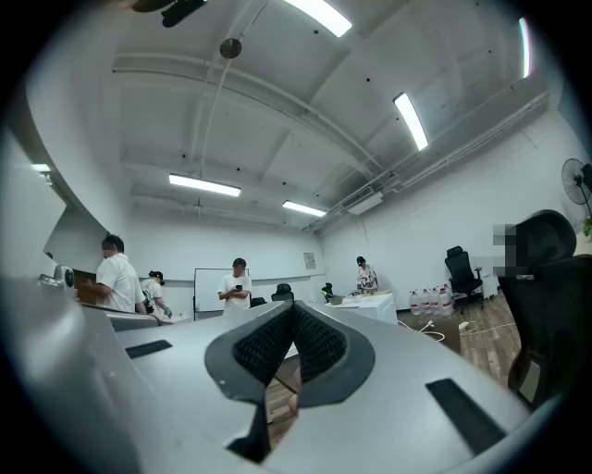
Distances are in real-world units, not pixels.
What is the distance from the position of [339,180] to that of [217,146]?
9.587 ft

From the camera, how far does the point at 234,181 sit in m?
2.74

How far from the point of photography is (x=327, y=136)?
2.39m

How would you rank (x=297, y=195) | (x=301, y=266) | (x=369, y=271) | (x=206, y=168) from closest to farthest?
(x=206, y=168) → (x=369, y=271) → (x=297, y=195) → (x=301, y=266)

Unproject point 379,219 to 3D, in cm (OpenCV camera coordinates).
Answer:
(237.6, -38.8, 364.8)

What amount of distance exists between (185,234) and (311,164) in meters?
3.46

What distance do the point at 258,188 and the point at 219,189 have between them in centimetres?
91.4

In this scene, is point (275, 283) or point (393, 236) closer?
point (393, 236)

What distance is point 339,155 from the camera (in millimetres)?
2599

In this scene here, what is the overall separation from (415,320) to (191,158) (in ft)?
17.76

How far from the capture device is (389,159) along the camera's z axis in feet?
9.71

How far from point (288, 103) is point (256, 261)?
364.1 centimetres

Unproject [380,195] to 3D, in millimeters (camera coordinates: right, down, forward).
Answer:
(2146, -961, 3199)

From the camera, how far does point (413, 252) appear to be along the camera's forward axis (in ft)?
9.27

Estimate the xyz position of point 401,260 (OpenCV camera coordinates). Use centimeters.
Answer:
(266.8, 68.8, 302.5)

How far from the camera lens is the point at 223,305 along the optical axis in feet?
8.94

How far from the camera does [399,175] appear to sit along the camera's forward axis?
113.67 inches

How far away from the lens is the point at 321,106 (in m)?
1.87

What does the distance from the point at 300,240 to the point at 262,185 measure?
2.51 meters

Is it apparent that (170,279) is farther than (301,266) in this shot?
No

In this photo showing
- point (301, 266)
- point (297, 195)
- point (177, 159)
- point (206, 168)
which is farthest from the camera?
point (301, 266)

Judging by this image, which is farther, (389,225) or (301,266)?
(301,266)

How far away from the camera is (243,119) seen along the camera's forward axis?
1.82 m
